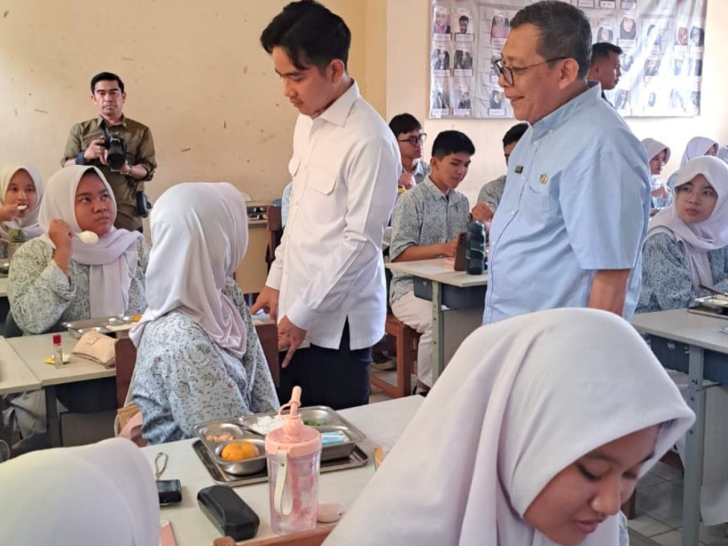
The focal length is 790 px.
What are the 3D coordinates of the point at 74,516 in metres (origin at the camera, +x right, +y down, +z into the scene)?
(-0.26, 0.22, 0.71)

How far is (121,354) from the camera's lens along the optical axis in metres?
2.02

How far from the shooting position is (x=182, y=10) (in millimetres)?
5692

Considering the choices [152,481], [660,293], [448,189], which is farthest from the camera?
[448,189]

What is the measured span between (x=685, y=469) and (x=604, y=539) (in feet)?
5.24

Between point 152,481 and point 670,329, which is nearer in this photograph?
point 152,481

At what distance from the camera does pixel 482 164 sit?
6.59 meters

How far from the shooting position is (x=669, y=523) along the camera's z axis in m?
2.86

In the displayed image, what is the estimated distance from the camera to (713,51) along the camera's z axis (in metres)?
7.52

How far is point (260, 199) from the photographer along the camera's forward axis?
6.14m

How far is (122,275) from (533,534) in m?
2.43

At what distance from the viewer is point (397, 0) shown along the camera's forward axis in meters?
5.94

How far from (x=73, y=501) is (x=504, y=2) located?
6.21 metres

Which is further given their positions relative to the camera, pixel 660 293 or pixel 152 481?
pixel 660 293

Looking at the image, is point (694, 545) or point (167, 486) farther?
point (694, 545)

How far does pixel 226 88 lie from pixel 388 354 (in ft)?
8.02

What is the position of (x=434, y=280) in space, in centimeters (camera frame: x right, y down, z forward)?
(32, 3, 359)

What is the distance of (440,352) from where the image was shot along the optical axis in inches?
144

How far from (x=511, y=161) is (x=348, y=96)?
52 cm

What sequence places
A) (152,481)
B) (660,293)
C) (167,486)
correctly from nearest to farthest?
1. (152,481)
2. (167,486)
3. (660,293)

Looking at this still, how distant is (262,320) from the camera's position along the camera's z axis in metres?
2.76

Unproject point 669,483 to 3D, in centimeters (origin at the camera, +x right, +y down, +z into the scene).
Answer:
(124, 85, 319)

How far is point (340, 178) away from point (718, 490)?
1655 mm
